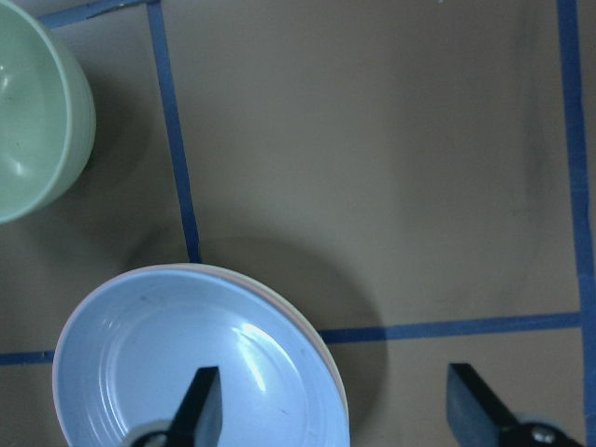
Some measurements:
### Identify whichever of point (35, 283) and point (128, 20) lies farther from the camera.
point (35, 283)

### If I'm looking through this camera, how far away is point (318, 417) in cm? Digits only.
28.1

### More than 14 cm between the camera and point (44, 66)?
yep

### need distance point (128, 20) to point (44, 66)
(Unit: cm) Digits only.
6.7

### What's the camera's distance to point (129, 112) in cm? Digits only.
29.7

